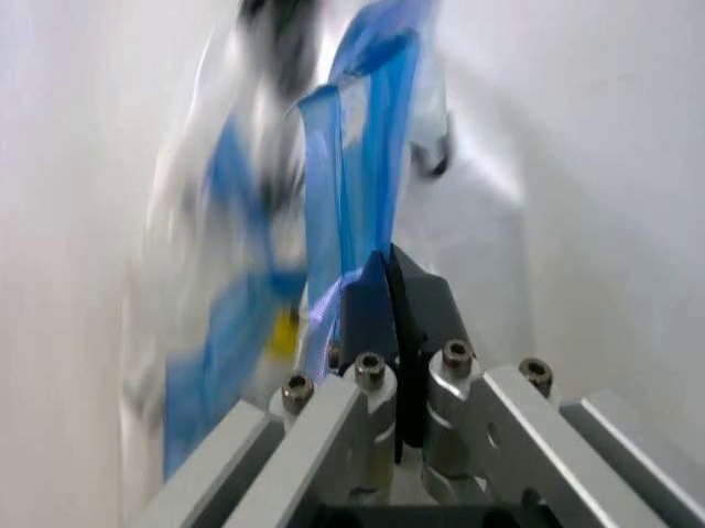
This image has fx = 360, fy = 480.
Prompt: If you measured straight from pixel (456, 111) to pixel (31, 454) with a ruler, what would you get? Report lengths in cm.
Response: Roughly 67.2 cm

Prompt: Of pixel (683, 278) and pixel (367, 344), which lies nearer to the camera?
Response: Pixel (367, 344)

Prompt: Which is closer: pixel (456, 111), pixel (194, 256)?
Response: Pixel (456, 111)

Prompt: which is nearer, pixel (562, 77) or pixel (31, 454)
Response: Pixel (562, 77)

